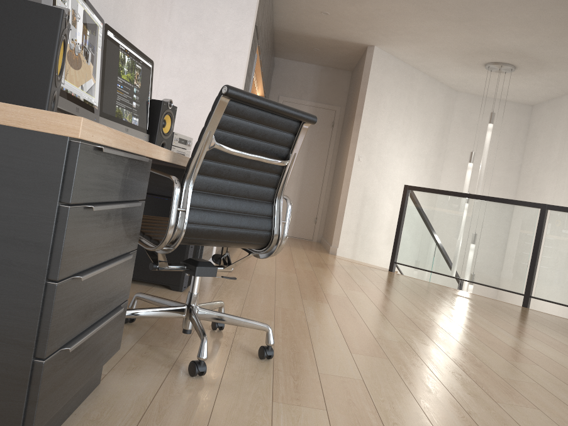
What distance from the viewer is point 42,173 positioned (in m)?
1.08

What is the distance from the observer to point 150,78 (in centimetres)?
319

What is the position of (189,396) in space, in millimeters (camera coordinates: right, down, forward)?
(-294, 570, 1739)

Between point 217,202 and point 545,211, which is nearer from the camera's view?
point 217,202

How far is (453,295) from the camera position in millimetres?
5219

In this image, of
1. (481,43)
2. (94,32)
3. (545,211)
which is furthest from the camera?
(481,43)

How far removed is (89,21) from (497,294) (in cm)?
797

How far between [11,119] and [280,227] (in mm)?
1295

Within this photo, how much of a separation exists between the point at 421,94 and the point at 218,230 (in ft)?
21.4

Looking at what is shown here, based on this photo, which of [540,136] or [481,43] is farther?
[540,136]

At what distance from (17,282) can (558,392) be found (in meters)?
2.36

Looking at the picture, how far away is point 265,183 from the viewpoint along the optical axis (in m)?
2.19

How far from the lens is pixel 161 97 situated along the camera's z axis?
13.3ft

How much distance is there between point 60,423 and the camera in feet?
4.63

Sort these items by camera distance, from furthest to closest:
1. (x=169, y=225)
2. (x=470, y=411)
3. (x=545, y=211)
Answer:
(x=545, y=211) > (x=470, y=411) > (x=169, y=225)

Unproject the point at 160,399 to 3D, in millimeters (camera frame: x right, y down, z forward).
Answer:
(-370, 559, 1678)

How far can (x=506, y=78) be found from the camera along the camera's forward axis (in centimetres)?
739

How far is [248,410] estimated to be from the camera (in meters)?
1.71

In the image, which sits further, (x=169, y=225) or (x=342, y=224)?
(x=342, y=224)

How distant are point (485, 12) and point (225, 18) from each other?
2.69 meters

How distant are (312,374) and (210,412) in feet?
1.99

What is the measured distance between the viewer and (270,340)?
2.21 meters

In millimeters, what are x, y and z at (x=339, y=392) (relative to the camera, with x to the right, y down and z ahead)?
(200, 647, 2004)
